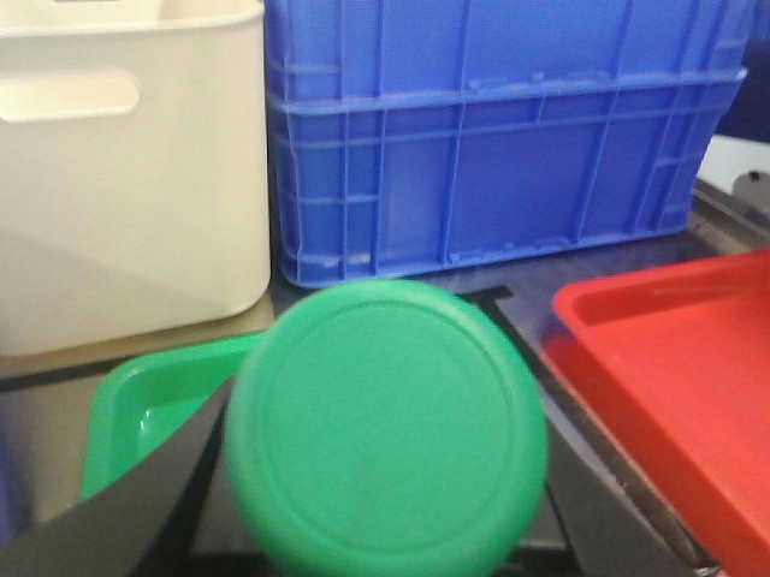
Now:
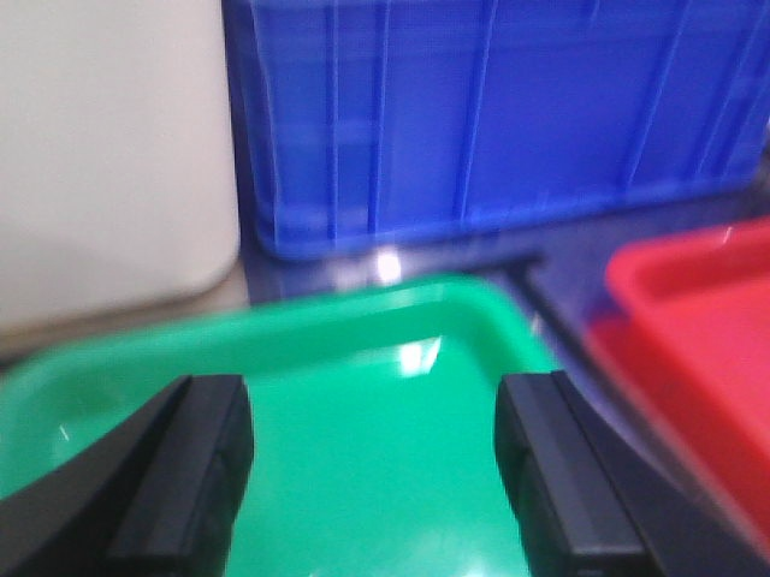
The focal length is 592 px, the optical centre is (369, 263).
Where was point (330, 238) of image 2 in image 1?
[340, 276]
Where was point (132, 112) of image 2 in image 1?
[204, 188]
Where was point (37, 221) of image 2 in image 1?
[132, 265]
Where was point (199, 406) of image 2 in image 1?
on the gripper
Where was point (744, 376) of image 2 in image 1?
[655, 381]
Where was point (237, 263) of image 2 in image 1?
[269, 297]
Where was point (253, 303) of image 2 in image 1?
hidden
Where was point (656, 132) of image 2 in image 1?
[598, 194]
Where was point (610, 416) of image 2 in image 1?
[551, 409]
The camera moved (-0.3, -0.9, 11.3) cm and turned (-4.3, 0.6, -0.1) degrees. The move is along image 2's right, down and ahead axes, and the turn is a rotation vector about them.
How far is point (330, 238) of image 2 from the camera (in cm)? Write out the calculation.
In image 1: (340, 276)
Lens distortion: small
Without the rotation = (340, 276) rotated by (4.3, -0.6, 0.1) degrees = (334, 231)
Shift in y = 231 − 238 = -7 px, too small to triangulate
Depth ≈ 40.2 cm
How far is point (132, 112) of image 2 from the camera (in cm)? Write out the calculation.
In image 1: (204, 188)
Lens distortion: small
Without the rotation = (204, 188) rotated by (4.3, -0.6, 0.1) degrees = (195, 142)
Shift in x = 195 − 132 = 63 px
Pixels from centre = 195 − 369 = -174 px
Depth = (focal length × move right − pixels from centre × move ahead) ÷ shift = (592 × (-0.3) − (-174) × 11.3) ÷ 63 = (-177.6 − (-1966.2)) ÷ 63 = 1788.6 ÷ 63 = 28.4 cm
